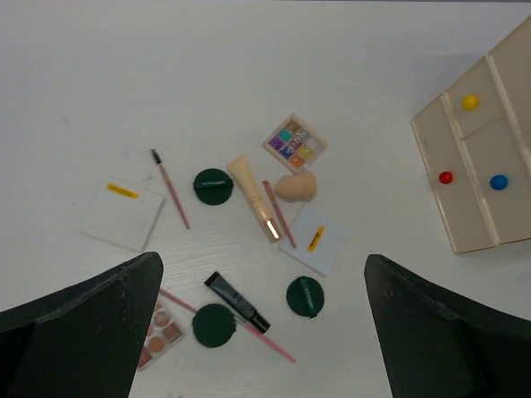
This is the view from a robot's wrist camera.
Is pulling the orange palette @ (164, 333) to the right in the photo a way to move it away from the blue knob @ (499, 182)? no
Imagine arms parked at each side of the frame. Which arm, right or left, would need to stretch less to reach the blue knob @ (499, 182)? right
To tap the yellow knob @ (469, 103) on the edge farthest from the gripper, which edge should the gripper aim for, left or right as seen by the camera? right
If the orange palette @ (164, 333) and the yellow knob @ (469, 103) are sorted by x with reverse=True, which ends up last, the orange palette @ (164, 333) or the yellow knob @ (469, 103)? the orange palette
